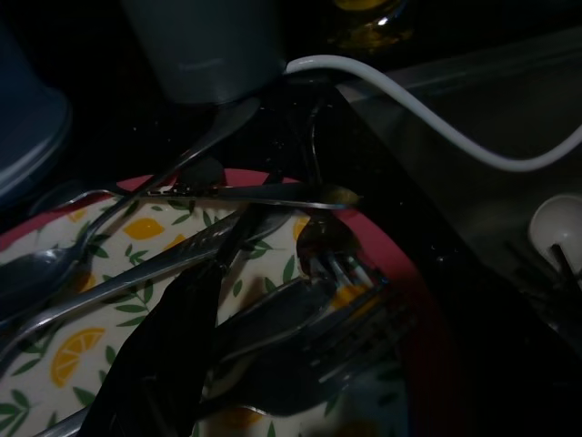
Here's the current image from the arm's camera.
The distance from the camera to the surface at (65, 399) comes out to 11.3 cm.
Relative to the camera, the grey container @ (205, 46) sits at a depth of 25.1 cm.
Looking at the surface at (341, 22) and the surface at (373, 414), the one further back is the surface at (341, 22).
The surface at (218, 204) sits 15.1 cm from the camera.
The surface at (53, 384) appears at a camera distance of 11.6 cm.
